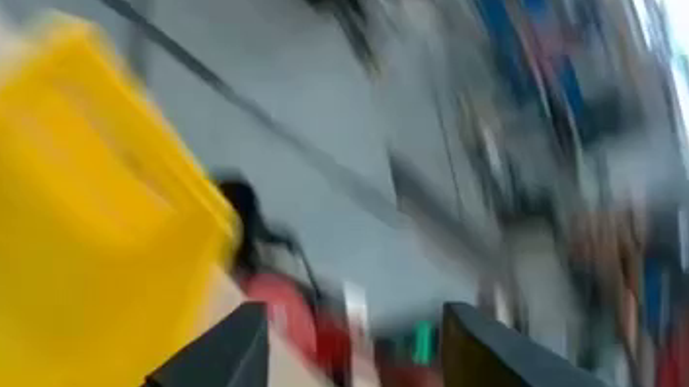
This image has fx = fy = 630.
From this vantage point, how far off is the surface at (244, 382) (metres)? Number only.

0.08

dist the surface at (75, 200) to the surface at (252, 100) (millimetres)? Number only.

2507

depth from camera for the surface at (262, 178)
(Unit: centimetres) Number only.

260

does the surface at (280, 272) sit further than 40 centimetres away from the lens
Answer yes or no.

Yes.

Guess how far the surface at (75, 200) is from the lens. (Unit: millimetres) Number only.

273

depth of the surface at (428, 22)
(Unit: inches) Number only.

173

